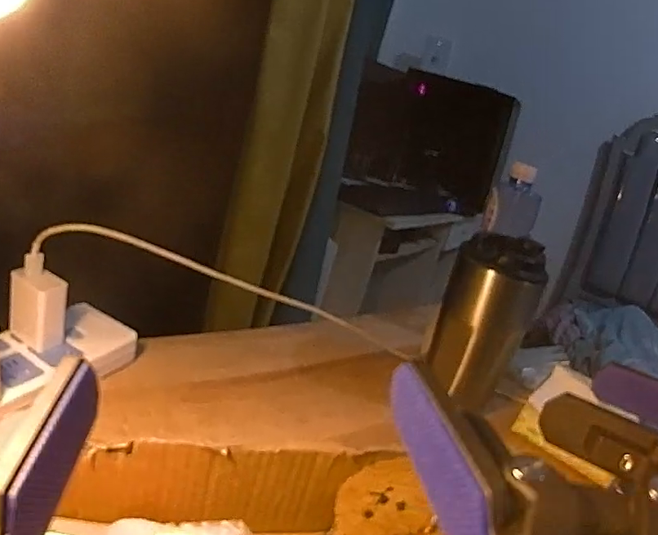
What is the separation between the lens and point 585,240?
1.936m

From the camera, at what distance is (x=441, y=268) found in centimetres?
192.6

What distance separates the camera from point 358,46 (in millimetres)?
1013

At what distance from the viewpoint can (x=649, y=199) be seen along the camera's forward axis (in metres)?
1.795

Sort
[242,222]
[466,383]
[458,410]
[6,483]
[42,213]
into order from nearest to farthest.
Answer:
[6,483]
[458,410]
[466,383]
[42,213]
[242,222]

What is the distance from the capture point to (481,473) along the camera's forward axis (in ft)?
0.267

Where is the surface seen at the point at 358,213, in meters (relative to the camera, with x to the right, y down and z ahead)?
(0.076, -0.134, 1.245)

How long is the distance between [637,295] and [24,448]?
7.563 ft

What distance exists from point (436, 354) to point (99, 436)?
0.297 m

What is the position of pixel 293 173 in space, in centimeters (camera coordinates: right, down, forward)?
(-7.1, -19.2, 101.2)

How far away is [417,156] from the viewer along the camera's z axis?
1.827 m

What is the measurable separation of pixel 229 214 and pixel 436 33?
5.003ft

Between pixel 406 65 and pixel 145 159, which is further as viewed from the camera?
pixel 406 65

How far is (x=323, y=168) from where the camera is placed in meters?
1.089

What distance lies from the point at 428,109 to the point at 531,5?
2.402 feet

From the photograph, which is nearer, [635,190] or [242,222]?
[242,222]

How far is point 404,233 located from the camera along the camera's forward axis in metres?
1.428

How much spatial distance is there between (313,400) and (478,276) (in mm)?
178

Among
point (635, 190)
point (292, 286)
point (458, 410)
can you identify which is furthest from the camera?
point (635, 190)

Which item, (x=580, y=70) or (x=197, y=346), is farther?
(x=580, y=70)

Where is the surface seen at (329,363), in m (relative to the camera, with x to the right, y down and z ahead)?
(0.002, 0.096, 0.502)

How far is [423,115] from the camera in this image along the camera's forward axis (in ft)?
5.928

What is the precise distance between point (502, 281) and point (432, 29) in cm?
190.5
